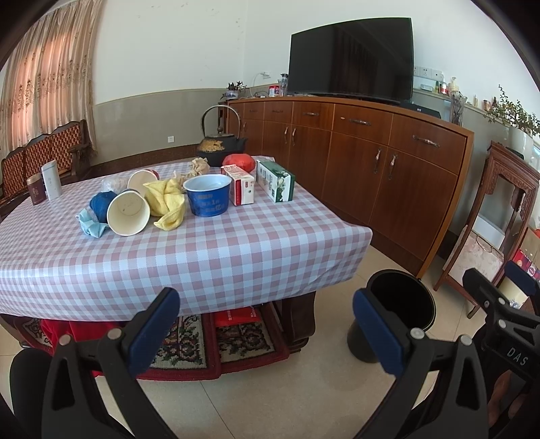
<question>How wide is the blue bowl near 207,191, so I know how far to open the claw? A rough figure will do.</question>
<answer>7cm</answer>
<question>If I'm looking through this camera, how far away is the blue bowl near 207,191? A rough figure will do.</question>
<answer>30cm</answer>
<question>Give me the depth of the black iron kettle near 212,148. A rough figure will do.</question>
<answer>54cm</answer>
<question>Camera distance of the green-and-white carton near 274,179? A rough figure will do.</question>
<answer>37cm</answer>
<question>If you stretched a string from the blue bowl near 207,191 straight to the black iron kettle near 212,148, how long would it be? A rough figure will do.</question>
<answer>30cm</answer>
